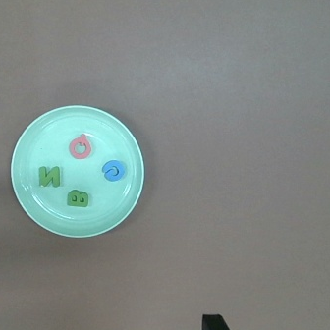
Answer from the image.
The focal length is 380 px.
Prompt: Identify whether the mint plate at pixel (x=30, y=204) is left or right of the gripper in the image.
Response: Left

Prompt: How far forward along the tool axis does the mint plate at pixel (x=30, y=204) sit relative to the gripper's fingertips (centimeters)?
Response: ~42.0 cm

